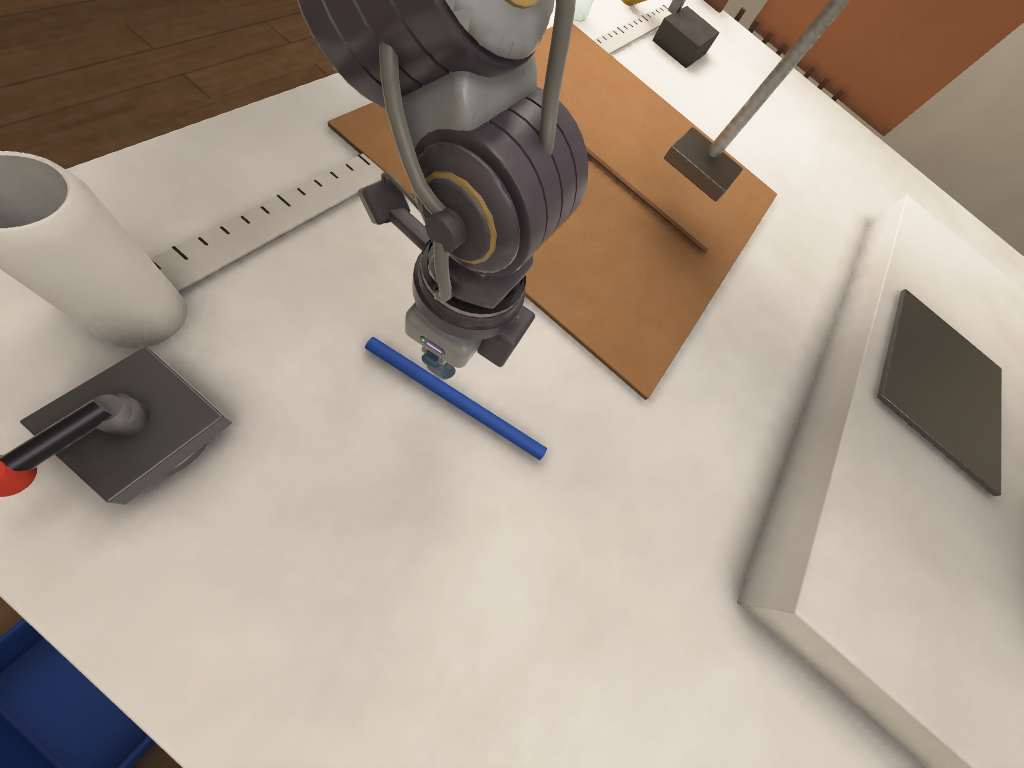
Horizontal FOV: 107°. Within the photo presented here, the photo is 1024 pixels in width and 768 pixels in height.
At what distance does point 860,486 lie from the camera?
44.4 cm

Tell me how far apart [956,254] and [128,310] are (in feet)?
4.176

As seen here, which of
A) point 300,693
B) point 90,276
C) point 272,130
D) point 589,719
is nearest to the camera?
point 90,276

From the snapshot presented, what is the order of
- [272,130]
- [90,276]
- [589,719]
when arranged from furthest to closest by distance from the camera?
[272,130] → [589,719] → [90,276]

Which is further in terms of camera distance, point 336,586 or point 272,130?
point 272,130

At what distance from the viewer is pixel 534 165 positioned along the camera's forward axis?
142 mm

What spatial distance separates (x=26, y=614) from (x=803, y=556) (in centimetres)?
65.5

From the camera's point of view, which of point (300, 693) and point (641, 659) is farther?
point (641, 659)

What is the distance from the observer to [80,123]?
1.188 metres

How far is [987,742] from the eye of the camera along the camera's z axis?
36.9 cm

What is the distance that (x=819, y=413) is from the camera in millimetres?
529

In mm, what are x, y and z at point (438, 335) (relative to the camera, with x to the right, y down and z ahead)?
(-45, -30, 234)

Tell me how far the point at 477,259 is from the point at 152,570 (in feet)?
1.161

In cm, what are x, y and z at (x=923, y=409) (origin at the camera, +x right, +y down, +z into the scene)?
(55.8, 3.5, 51.6)

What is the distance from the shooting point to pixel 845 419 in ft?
1.582

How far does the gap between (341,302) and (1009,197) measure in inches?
94.73

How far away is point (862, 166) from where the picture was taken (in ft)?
3.074

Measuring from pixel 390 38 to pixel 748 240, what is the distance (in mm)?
745

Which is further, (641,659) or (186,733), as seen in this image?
(641,659)

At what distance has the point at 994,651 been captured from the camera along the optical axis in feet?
1.352

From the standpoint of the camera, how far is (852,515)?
425mm

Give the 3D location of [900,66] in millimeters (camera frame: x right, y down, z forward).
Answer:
(970, -793, 951)

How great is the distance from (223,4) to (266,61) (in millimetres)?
339
